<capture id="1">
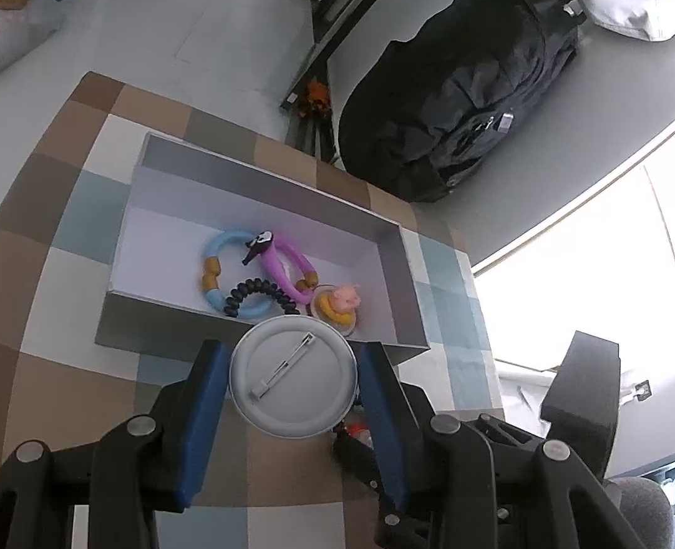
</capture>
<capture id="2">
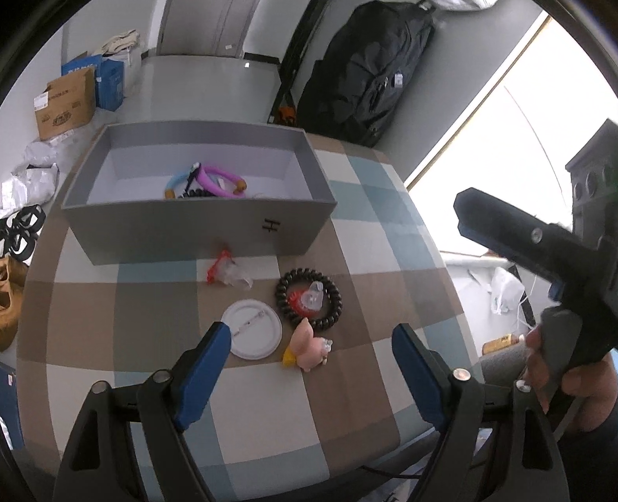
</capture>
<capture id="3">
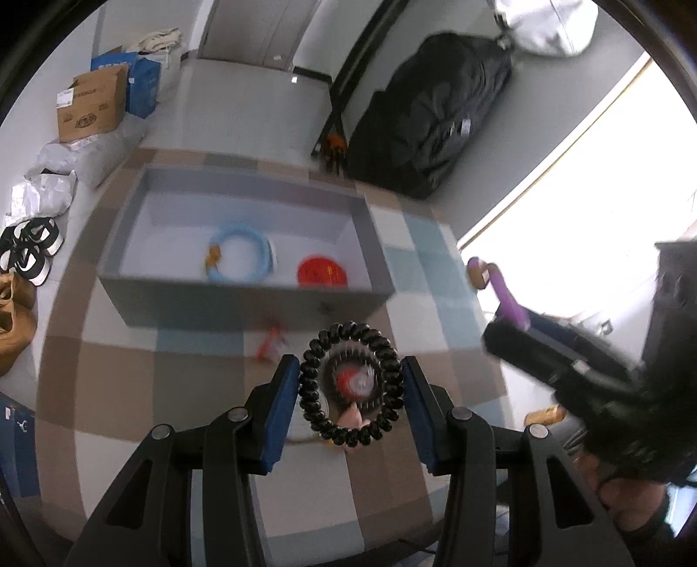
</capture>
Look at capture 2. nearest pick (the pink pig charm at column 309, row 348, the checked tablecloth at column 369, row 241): the pink pig charm
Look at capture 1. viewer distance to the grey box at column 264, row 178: 22 cm
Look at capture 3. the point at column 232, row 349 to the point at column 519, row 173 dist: 48 cm
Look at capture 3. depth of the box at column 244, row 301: 14 cm
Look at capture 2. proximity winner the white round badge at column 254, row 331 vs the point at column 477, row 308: the white round badge at column 254, row 331
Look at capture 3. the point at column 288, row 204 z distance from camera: 21 cm
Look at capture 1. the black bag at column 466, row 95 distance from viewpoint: 47 cm
